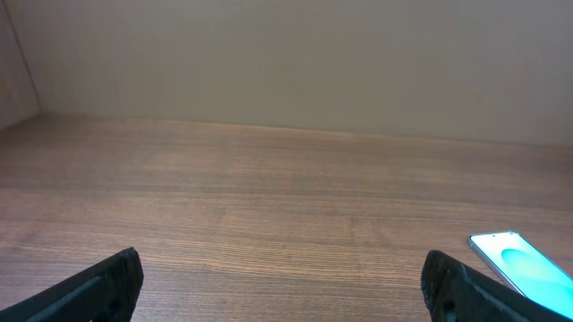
Question: Relative to the surface at (127, 282), how far back does the surface at (380, 126) sit? Use cm.
Answer: About 52.7cm further away.

Question: Relative to the surface at (362, 234), how far back does the surface at (448, 154) sit? Use cm.
Answer: About 20.4cm further away.

Question: Relative to the surface at (546, 263), how far back does the surface at (303, 72) sit? Use cm.
Answer: About 24.4cm further away.

Question: Quick one: depth of the surface at (474, 225)? Use cm.
Answer: Estimated at 38.0cm.

Question: Please compute the straight-line distance between the surface at (127, 282) and the surface at (474, 225). Use cm.
Answer: ~41.9cm

Question: How far is the surface at (303, 72) from the surface at (448, 154)? Use cm.
Answer: 32.0cm

